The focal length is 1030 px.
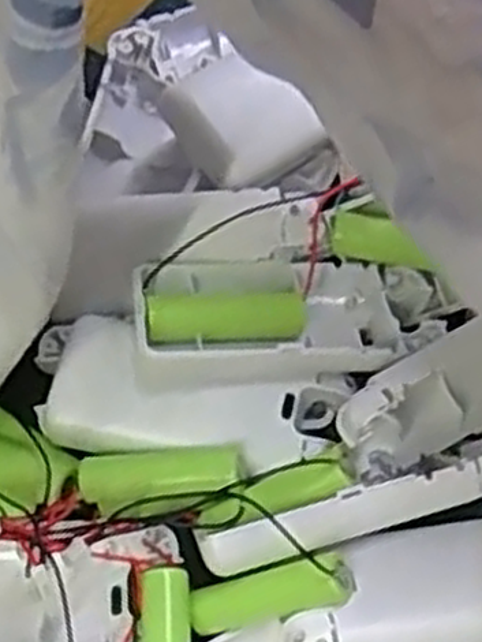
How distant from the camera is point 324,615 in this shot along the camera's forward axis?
0.928 ft

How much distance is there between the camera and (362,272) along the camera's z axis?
0.34 meters

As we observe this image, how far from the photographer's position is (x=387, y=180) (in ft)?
0.86

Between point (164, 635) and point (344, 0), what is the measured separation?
0.18 metres

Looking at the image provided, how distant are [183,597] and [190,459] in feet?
0.13

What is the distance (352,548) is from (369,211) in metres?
0.11

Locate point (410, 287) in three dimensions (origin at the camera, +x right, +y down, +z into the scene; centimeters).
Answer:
(5.6, -1.1, 34.0)

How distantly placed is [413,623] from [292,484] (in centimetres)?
5.3

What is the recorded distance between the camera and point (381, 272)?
0.34 m

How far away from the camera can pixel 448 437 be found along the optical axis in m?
0.32

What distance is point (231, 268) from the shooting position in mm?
332

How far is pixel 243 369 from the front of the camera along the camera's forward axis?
320 mm

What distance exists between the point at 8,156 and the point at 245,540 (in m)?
0.12

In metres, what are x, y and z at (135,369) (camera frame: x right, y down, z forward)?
(-0.033, 0.016, 0.323)

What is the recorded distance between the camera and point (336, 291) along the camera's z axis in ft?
1.13

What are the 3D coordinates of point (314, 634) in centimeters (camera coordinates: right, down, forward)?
(2.1, 8.8, 28.1)

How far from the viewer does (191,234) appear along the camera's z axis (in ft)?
1.10
